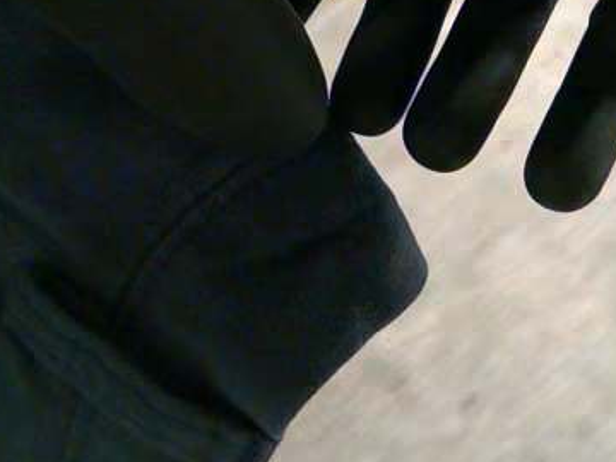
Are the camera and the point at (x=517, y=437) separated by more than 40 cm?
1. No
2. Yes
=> 2.
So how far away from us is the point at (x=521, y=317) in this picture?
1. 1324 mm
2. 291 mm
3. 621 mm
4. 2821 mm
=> 3.
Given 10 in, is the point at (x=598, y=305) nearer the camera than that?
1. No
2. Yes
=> 1.
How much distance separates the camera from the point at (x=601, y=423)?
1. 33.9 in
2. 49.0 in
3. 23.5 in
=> 3.
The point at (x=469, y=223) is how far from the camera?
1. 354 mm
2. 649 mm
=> 2.
